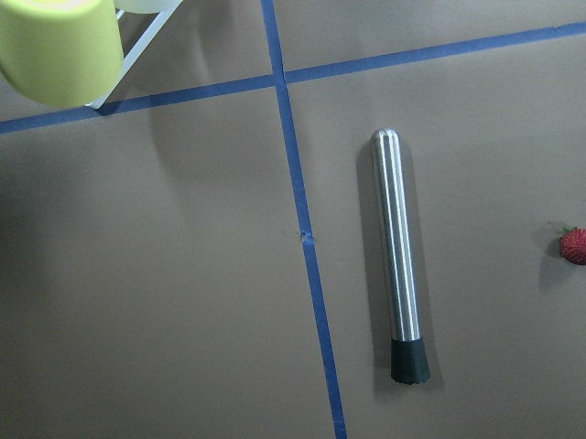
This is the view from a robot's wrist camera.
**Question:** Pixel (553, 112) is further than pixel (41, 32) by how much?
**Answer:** 148 millimetres.

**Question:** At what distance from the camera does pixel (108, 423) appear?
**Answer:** 372 millimetres.

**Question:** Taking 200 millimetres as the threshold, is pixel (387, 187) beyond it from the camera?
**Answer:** Yes.

